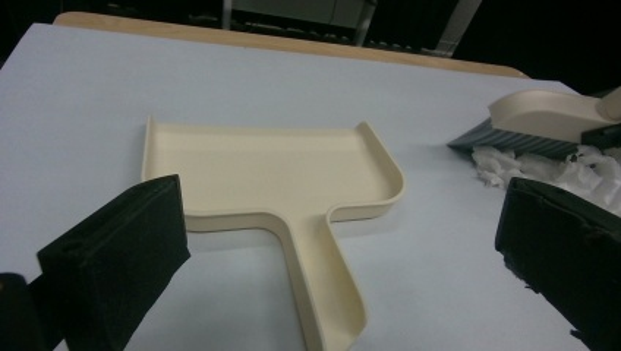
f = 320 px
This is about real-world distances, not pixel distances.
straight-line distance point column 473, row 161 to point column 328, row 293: 0.22 meters.
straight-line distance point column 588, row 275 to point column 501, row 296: 0.16 meters.
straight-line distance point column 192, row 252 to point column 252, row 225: 0.04 meters.
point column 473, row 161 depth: 0.31 meters.
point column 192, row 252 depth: 0.17 meters.
